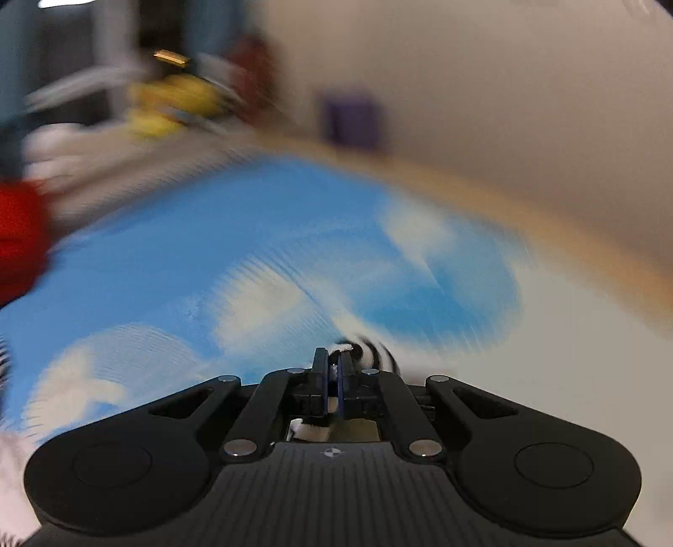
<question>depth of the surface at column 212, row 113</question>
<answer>106.5 centimeters.</answer>
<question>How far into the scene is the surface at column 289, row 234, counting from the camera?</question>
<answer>54.5 centimeters.</answer>
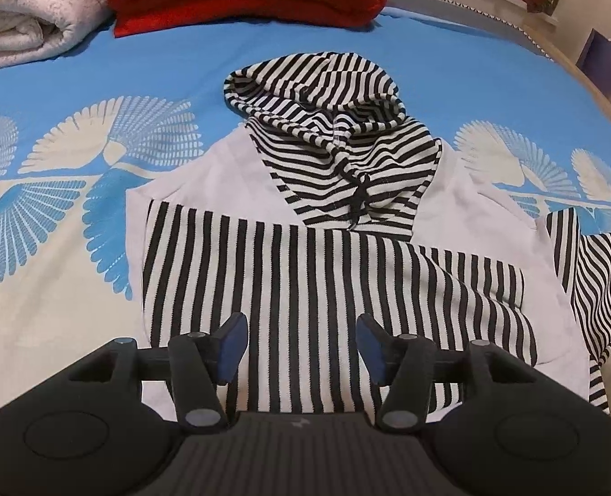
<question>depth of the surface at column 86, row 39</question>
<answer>50.1 centimeters.</answer>
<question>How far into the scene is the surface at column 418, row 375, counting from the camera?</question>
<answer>7.8 centimeters.</answer>
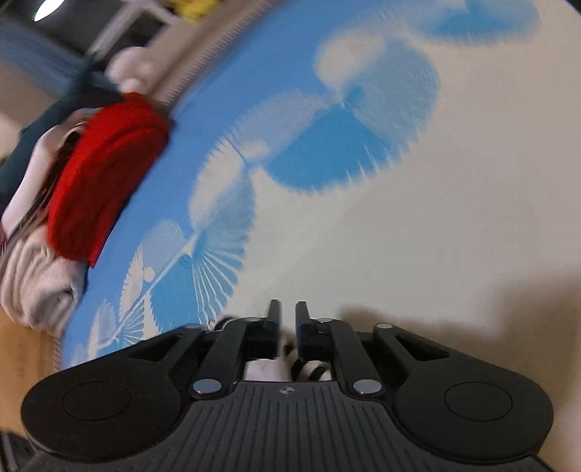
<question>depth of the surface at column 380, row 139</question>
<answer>27.0 centimeters.</answer>
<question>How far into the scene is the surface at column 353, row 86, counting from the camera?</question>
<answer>33.1 centimeters.</answer>
